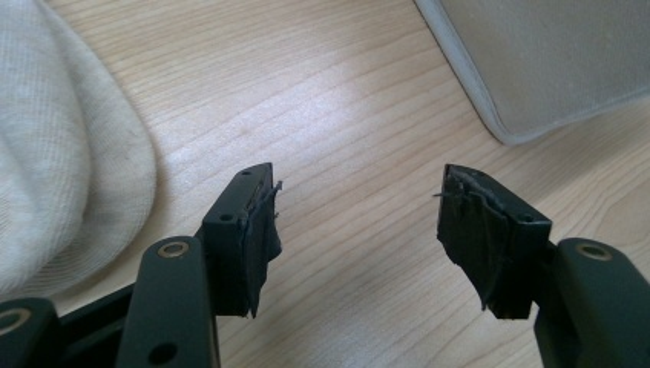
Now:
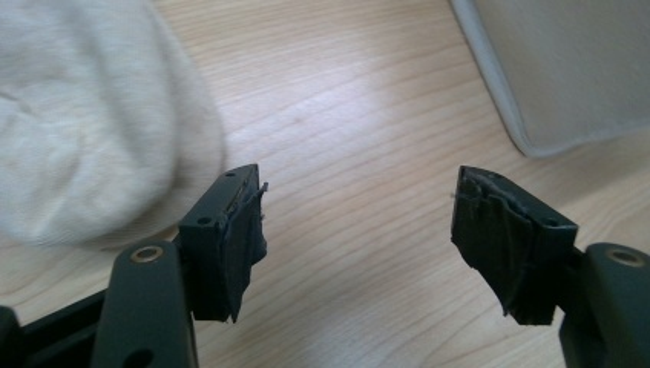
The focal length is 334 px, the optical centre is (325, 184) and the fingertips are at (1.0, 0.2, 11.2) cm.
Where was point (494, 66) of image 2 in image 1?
[459, 50]
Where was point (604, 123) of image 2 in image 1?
[582, 102]
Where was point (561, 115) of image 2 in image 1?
[535, 97]
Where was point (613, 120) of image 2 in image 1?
[592, 98]
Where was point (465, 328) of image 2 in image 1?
[460, 335]
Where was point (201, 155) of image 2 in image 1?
[128, 185]
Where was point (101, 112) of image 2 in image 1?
out of view
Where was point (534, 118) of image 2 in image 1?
[507, 103]
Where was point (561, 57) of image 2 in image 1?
[527, 32]
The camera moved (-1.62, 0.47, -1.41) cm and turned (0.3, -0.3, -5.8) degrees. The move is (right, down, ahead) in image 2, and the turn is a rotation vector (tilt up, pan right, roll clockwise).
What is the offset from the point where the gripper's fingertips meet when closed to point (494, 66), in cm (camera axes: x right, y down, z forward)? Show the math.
In image 1: (459, 50)
Lens distortion: small
Corrected for the turn = (459, 50) rotated by (-0.3, 0.3, 5.8) degrees = (474, 66)
Disparity in x = 474 − 494 = -20 px
Pixels from centre = 474 − 325 = 149 px
Depth = (focal length × move right − pixels from centre × move ahead) ÷ disparity = (334 × (-1.62) − 149 × (-1.41)) ÷ (-20) = (-541.08 − (-210.09)) ÷ (-20) = -330.99 ÷ (-20) = 16.5 cm
Right of the camera = (x − centre x) × depth ÷ focal length = (494 − 325) × 16.5 ÷ 334 = 8.3 cm
Down from the camera = (y − centre y) × depth ÷ focal length = (66 − 184) × 16.5 ÷ 334 = -5.8 cm
Offset = (right, down, depth) − fingertips = (8.3, -5.8, 16.5) − (1.0, 0.2, 11.2) = (7.3, -6.0, 5.3) cm
Between the fingers? no
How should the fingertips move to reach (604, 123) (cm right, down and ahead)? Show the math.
In image 1: (582, 102)
Lens distortion: small, but the parallax is too slight for a reliable depth
Depth by eye ≈ 12.4 cm
Right of the camera = (x − centre x) × depth ÷ focal length = (604 − 325) × 12.4 ÷ 334 = 10.4 cm
Down from the camera = (y − centre y) × depth ÷ focal length = (123 − 184) × 12.4 ÷ 334 = -2.3 cm
Offset = (right, down, depth) − fingertips = (10.4, -2.3, 12.4) − (1.0, 0.2, 11.2) = (9.4, -2.5, 1.2) cm
Between the fingers? no
